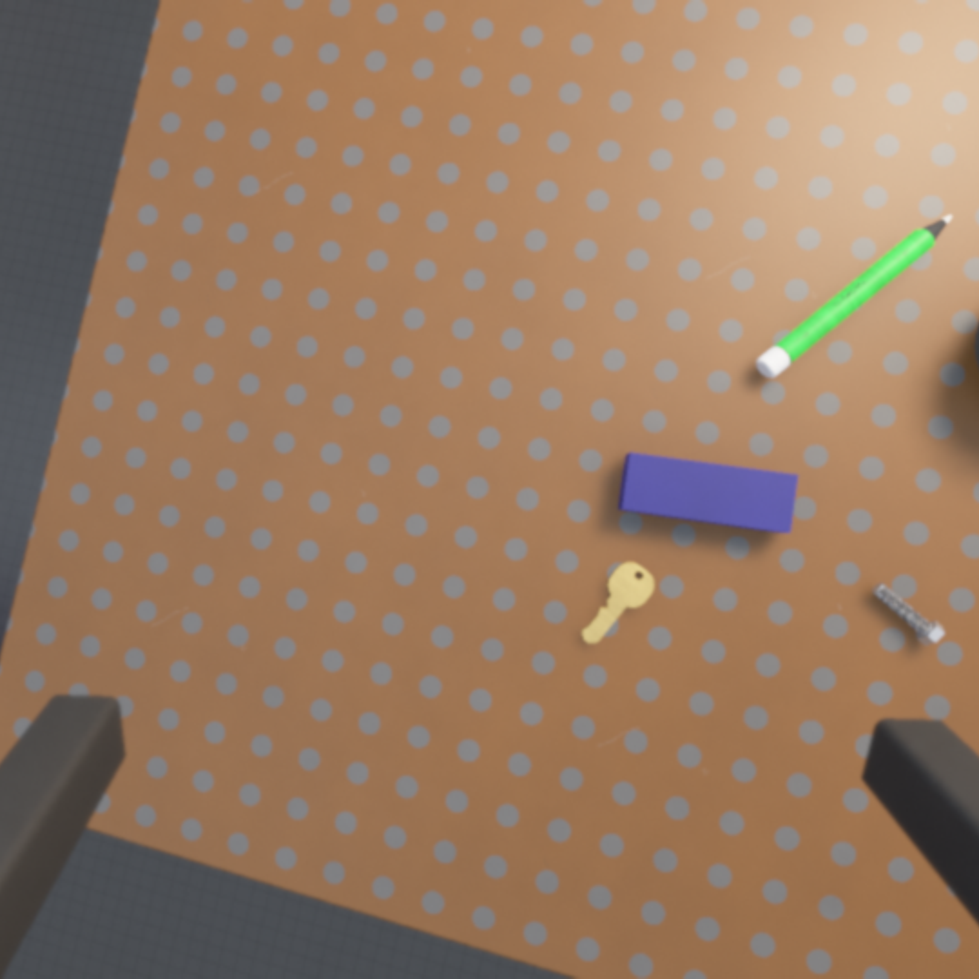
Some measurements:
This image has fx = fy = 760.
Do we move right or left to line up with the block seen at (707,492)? Right.
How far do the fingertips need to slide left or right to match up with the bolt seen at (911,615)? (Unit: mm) Right: 202mm.
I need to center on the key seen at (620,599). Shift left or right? Right.
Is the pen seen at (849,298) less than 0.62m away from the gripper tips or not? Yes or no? Yes.
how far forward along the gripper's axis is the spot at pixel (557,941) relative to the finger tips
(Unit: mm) 188mm.
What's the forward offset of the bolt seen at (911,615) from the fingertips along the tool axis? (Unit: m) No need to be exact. 0.22m.
